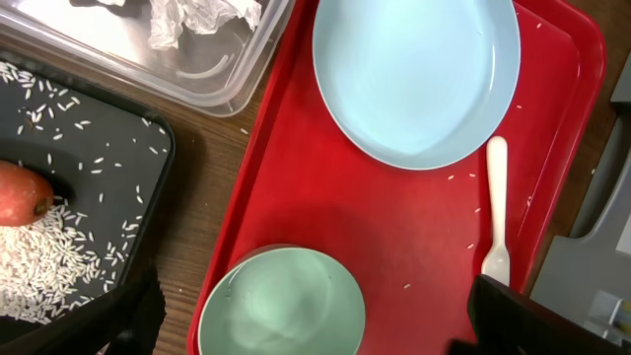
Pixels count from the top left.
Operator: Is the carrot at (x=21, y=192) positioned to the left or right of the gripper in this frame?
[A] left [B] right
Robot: [A]
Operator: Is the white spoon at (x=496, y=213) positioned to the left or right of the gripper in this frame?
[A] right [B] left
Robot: [A]
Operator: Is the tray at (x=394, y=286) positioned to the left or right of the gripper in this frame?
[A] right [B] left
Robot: [A]
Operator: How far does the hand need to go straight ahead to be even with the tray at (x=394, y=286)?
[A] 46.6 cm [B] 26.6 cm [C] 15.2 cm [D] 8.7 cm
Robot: [C]
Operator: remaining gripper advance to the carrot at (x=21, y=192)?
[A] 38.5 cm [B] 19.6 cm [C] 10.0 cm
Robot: [C]
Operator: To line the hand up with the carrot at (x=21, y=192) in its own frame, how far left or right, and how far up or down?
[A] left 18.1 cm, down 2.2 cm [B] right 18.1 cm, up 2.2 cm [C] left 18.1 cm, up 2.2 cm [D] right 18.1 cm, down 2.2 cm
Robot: [A]
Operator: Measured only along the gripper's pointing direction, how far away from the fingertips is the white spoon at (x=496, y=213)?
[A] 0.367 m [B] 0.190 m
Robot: [B]
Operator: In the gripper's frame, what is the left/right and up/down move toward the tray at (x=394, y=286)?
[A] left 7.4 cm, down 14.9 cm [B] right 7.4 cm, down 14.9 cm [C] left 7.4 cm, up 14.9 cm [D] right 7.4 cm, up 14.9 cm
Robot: [B]
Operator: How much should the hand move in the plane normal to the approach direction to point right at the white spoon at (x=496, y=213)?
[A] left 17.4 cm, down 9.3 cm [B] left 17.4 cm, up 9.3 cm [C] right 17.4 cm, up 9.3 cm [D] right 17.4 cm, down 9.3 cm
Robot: [D]
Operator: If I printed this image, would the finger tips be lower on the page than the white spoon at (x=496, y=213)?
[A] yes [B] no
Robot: [A]
